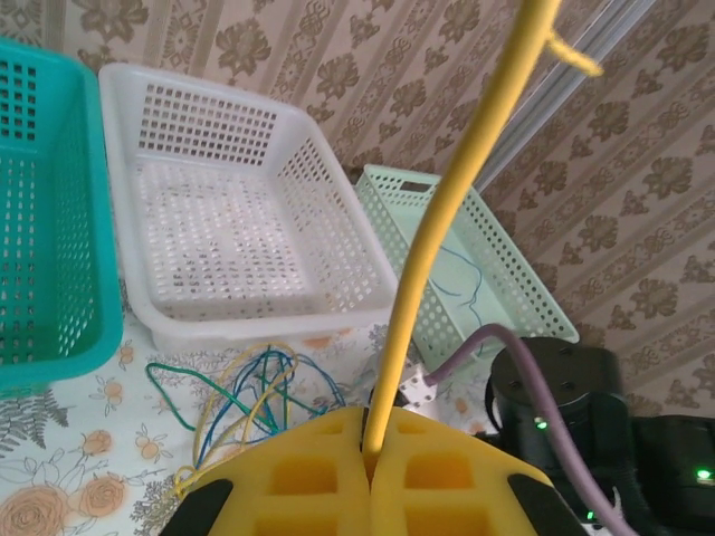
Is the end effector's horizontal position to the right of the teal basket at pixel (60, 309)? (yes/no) Yes
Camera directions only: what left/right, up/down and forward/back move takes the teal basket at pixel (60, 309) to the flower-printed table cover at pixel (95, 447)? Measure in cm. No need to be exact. Right: 5cm; down: 10cm; back: 3cm
